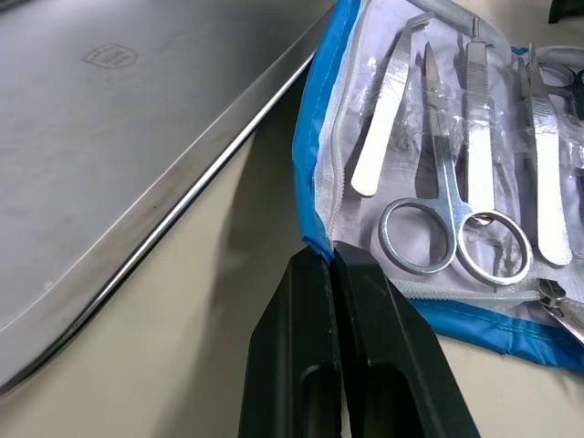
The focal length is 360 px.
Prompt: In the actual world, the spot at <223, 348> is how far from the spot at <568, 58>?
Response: It comes to 20.2 centimetres.

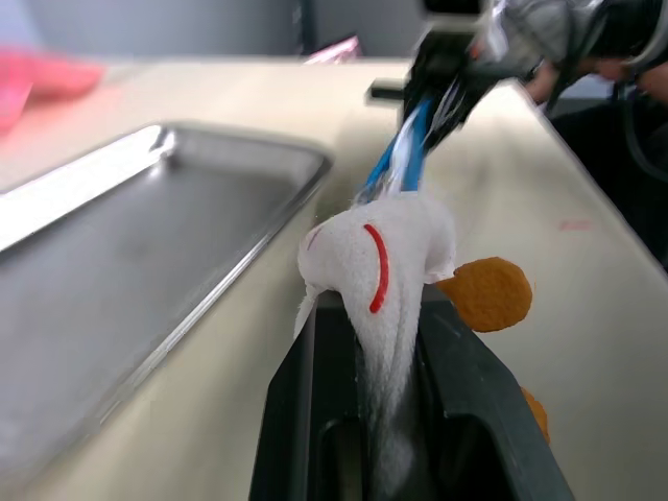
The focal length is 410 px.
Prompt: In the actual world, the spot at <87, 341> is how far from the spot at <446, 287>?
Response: It comes to 21.4 centimetres.

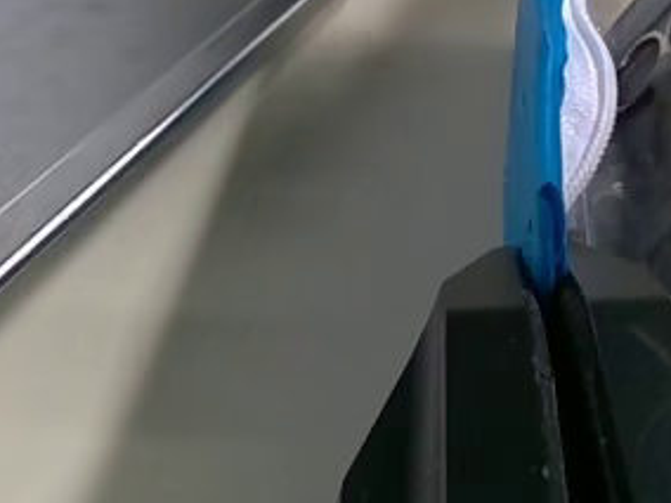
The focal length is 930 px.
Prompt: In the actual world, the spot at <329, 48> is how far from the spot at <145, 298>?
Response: It comes to 10.3 centimetres.

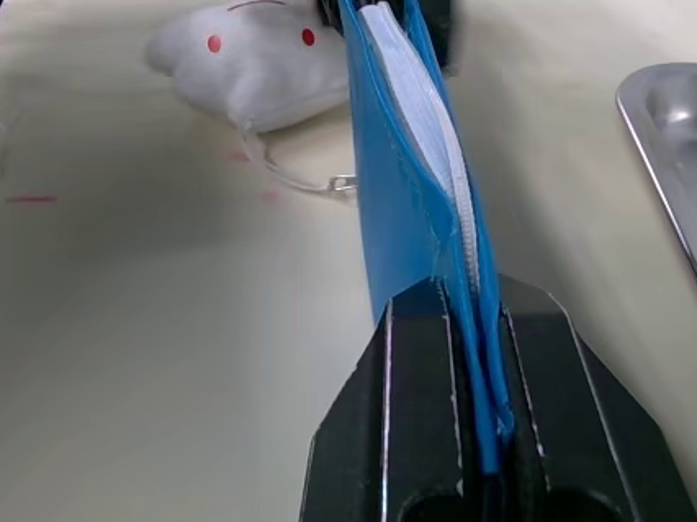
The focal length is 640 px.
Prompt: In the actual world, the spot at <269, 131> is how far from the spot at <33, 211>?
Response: It comes to 9.4 centimetres.

